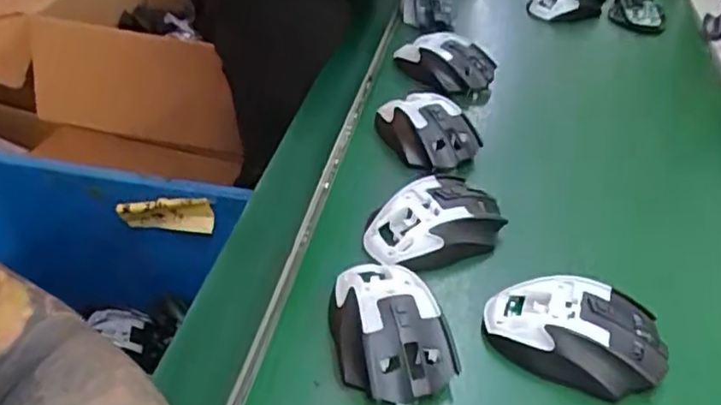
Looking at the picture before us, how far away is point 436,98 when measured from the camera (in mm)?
603

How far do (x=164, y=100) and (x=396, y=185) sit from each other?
63.9cm

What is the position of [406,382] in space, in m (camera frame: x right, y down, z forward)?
(0.028, 0.109, 0.387)

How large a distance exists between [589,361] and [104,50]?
90.5 cm

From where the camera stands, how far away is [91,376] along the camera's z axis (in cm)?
30.0

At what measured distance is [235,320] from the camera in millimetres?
520

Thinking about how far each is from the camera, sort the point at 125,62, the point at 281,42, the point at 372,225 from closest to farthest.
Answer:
the point at 372,225, the point at 281,42, the point at 125,62

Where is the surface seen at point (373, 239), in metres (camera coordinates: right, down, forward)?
(0.010, 0.028, 0.491)

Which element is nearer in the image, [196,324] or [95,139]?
[196,324]

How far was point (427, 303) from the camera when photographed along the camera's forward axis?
16.41 inches

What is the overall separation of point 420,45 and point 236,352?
15.17 inches

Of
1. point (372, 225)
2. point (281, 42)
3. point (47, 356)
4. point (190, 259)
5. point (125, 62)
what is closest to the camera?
point (47, 356)

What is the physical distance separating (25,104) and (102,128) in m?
0.49

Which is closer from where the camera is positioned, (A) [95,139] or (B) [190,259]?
(B) [190,259]

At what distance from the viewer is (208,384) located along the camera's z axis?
53.2cm

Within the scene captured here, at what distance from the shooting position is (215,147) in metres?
1.05

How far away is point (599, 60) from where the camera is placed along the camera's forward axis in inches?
36.36

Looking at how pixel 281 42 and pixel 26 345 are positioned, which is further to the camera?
pixel 281 42

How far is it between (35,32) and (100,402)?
2.914 feet

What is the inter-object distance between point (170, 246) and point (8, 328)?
1.867 ft

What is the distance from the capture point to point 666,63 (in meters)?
0.93

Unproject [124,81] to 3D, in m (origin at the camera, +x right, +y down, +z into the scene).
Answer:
(-0.387, -0.198, 1.044)

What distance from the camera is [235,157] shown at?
1.05 m
